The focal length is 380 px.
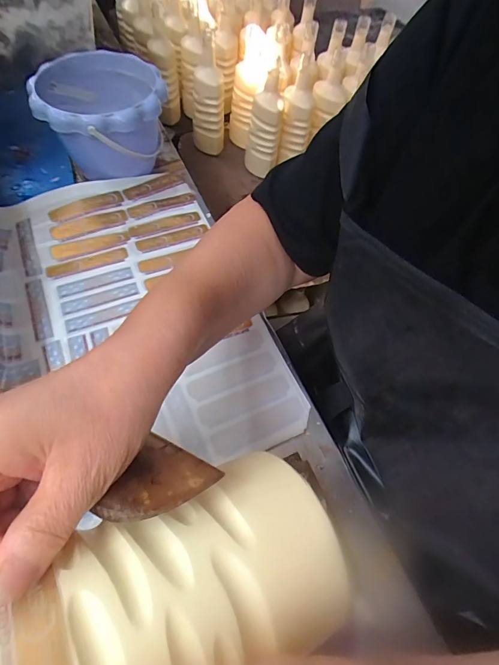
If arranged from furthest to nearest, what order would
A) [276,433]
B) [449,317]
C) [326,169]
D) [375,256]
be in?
[276,433]
[326,169]
[375,256]
[449,317]

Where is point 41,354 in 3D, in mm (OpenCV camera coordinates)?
(-211, 22, 388)

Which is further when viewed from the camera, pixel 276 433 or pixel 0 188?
pixel 0 188

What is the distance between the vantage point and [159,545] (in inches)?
7.35

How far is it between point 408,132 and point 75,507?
271 millimetres

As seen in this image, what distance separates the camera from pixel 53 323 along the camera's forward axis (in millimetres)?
406

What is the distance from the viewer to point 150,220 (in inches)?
19.51

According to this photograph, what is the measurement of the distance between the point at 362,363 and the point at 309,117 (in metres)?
0.817

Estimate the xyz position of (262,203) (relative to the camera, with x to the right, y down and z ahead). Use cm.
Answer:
(1.1, -11.2, 33.2)

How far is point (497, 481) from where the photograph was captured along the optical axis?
0.722 feet

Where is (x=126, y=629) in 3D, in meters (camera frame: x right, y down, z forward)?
(-0.051, 0.124, 0.160)

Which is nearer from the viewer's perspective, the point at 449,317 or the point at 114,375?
the point at 114,375

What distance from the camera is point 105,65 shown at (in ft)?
1.601

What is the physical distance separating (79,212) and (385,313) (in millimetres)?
398

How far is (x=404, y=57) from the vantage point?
0.237 meters

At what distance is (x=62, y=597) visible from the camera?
0.531ft

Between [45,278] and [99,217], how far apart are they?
0.103 m

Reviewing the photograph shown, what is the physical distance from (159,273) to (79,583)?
340 mm

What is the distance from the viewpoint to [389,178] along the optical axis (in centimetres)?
23.9

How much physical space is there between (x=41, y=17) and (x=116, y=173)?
0.271 m

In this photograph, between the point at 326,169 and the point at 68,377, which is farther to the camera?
the point at 326,169

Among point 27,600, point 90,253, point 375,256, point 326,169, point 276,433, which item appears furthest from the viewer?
point 90,253

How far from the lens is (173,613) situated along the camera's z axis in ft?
0.551
